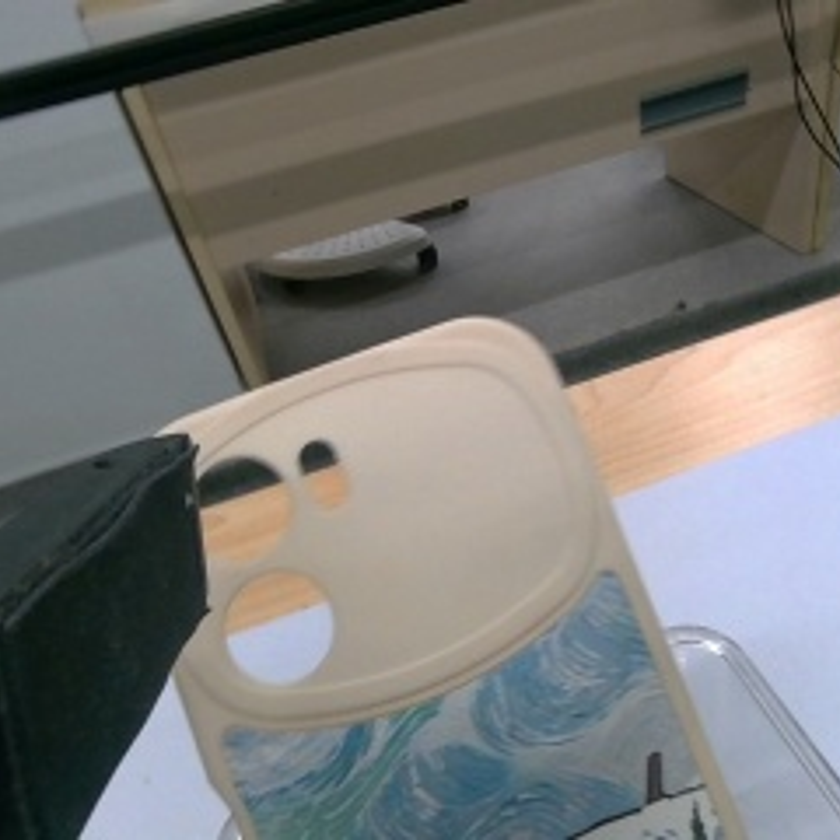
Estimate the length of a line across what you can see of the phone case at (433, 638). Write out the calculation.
True size: about 8.0 cm
Opposite edges: (194, 728), (633, 564)
Size in pixels = sqrt((633 - 194)^2 + (728 - 564)^2) = 469 px
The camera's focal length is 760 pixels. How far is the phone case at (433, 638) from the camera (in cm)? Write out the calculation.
Distance from the camera = focal length * true size / size in pixels = 760 * 8.0 / 469 = 13.0 cm
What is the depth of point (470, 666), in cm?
13.0
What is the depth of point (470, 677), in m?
0.130
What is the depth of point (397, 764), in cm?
12.6
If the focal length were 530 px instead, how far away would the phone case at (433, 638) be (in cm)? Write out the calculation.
Distance from the camera = focal length * true size / size in pixels = 530 * 8.0 / 469 = 9.0 cm
